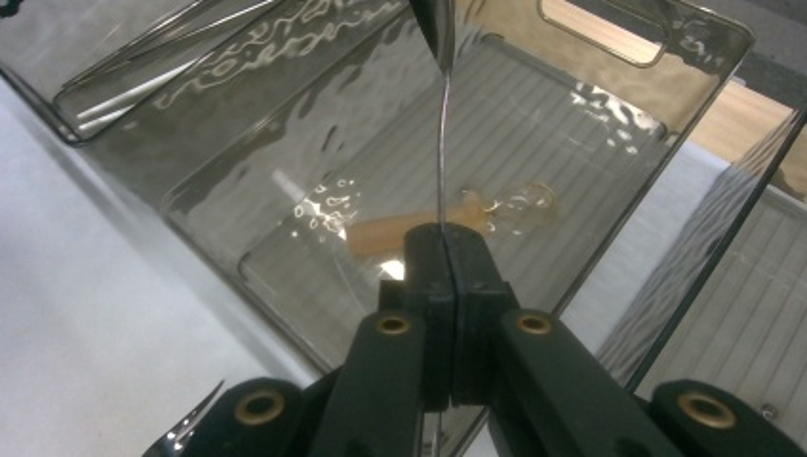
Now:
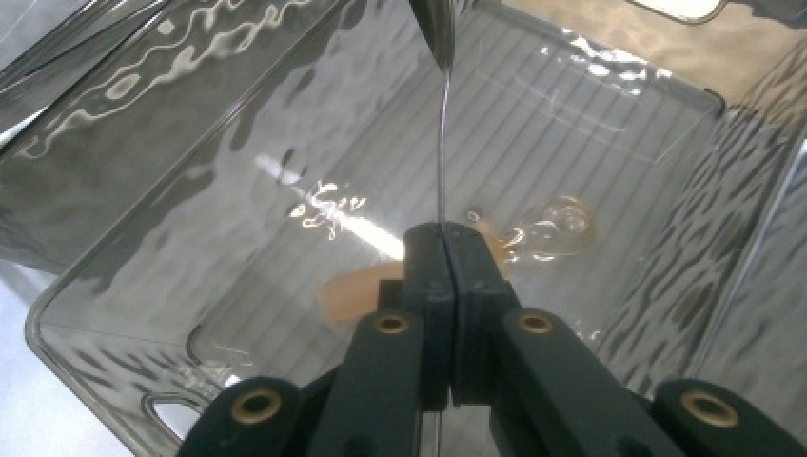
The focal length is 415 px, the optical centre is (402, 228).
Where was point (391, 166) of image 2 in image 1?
[406, 152]
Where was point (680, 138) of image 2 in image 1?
[630, 152]
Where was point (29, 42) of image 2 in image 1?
[133, 36]
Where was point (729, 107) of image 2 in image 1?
[670, 133]
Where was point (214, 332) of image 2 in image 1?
[259, 259]
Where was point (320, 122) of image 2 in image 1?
[358, 110]
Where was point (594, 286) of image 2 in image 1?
[553, 251]
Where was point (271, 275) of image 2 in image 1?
[306, 222]
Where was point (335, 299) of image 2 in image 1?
[357, 238]
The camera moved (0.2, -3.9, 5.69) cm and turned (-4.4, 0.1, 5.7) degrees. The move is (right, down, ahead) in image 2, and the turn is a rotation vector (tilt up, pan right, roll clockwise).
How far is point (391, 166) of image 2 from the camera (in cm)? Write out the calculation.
Match in image 1: (406, 152)
Lens distortion: small
With the camera's turn undone = (406, 152) rotated by (4.4, -0.1, -5.7) degrees = (396, 119)
Disparity in y = 119 - 166 = -47 px
Pixels from centre = 119 - 228 = -109 px
Depth = (focal length * move down - pixels from centre * move ahead) / disparity = (415 * (-3.9) - (-109) * 5.69) / (-47) = (-1618.5 - (-620.21)) / (-47) = -998.29 / (-47) = 21.2 cm
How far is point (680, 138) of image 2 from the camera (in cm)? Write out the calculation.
Match in image 1: (630, 152)
Lens distortion: small
With the camera's turn undone = (630, 152) rotated by (4.4, -0.1, -5.7) degrees = (623, 96)
Disparity in x = 623 - 680 = -57 px
Pixels from centre = 623 - 402 = 221 px
Depth = (focal length * move right - pixels from centre * move ahead) / disparity = (415 * 0.2 - 221 * 5.69) / (-57) = (83 - 1257.49) / (-57) = -1174.49 / (-57) = 20.6 cm
